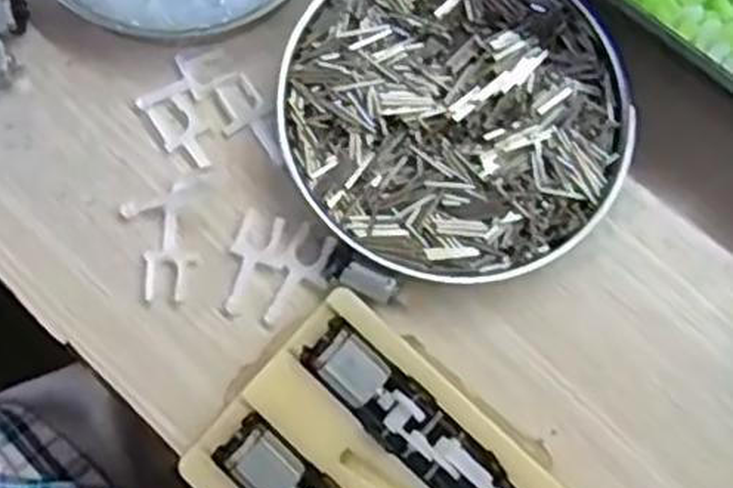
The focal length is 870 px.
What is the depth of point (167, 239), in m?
0.339
